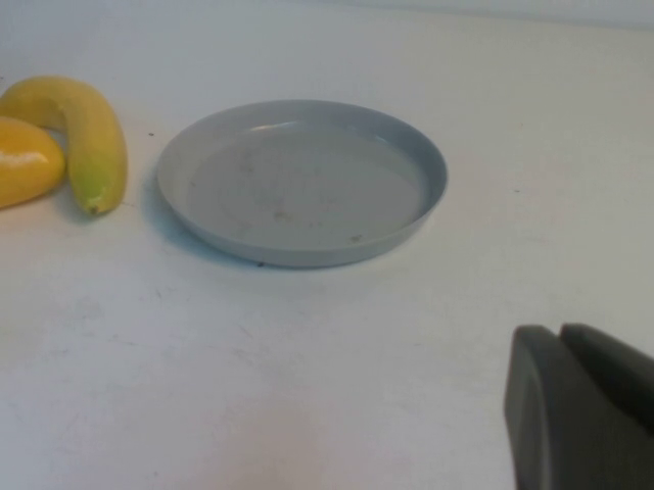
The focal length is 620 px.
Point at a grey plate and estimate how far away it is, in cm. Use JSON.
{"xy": [301, 178], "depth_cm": 43.4}
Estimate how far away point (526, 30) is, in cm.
70.3
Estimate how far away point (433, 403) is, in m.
0.291
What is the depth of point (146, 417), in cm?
28.0
